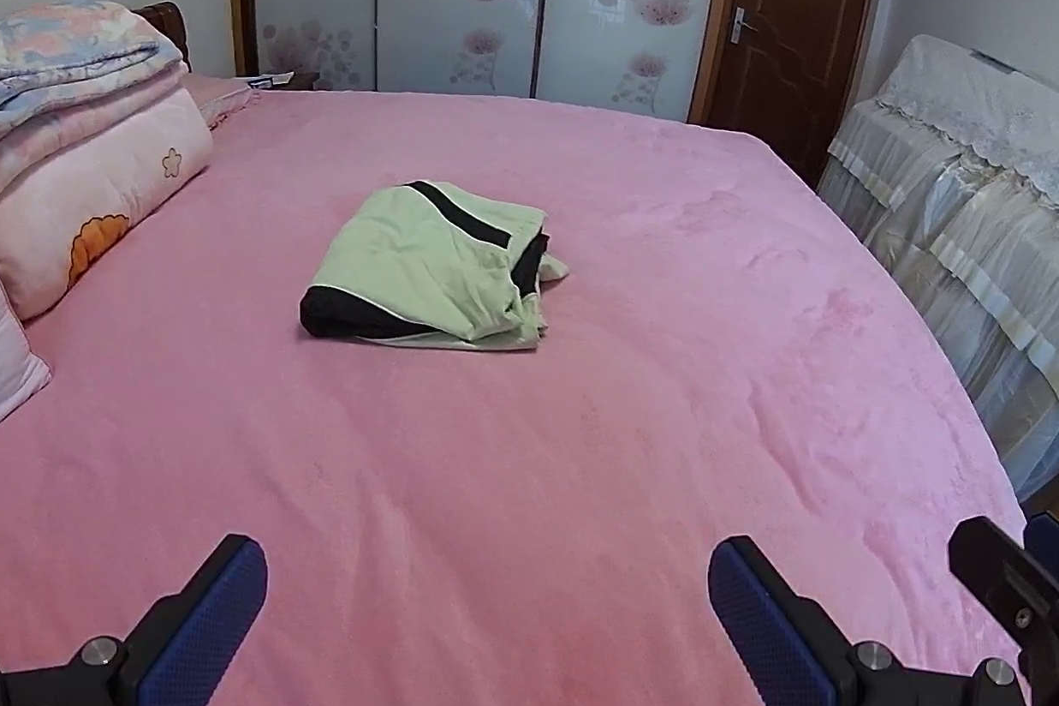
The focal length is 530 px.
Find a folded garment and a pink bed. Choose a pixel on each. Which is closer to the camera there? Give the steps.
Folded garment: pixel (429, 270), depth ~ 64.0 cm
Pink bed: pixel (570, 497), depth ~ 45.5 cm
Depths: 45.5 < 64.0
Closer: pink bed
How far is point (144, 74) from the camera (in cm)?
69.2
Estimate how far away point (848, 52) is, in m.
2.001
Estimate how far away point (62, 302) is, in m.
0.621
